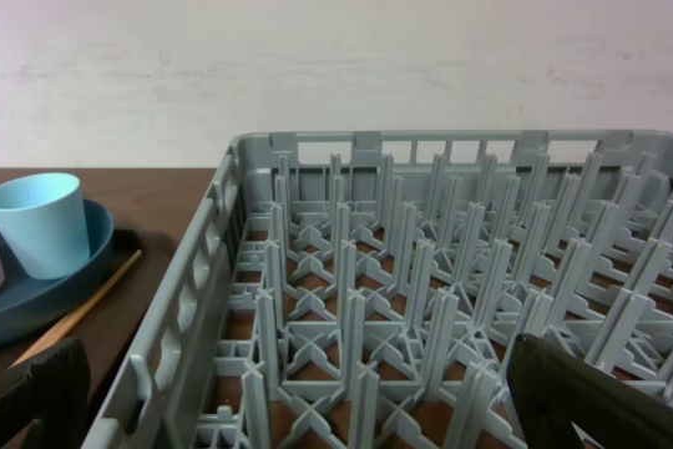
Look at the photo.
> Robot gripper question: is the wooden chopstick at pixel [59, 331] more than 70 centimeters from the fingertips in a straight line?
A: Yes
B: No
B
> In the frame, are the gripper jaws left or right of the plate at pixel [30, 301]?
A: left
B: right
B
